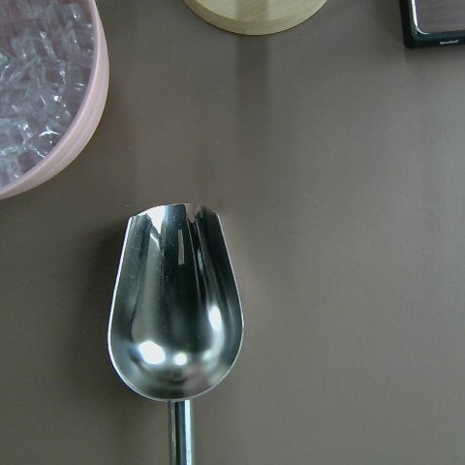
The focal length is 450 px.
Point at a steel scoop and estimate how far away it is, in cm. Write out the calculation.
Location: (175, 328)
Edge pixels: (110, 322), (240, 343)
Apparent size = sqrt((240 - 110)**2 + (343 - 322)**2) = 132 px
Physical size ~ 9.6 cm
Depth = focal length * physical size / apparent size = 450 * 9.6 / 132 = 32.7 cm
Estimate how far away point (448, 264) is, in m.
0.367
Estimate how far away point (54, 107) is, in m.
0.304
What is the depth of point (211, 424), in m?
0.358
